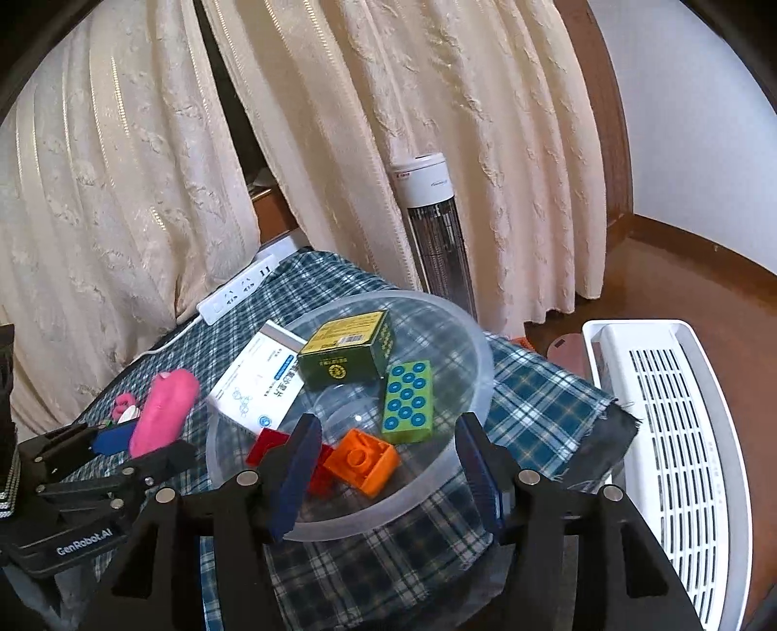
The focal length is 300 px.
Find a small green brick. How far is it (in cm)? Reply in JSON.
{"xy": [408, 408], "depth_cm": 19.0}
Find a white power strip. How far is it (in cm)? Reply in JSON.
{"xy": [236, 290], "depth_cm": 50.8}
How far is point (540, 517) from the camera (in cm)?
5.8
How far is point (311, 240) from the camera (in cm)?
60.3
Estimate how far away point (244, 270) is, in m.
0.523
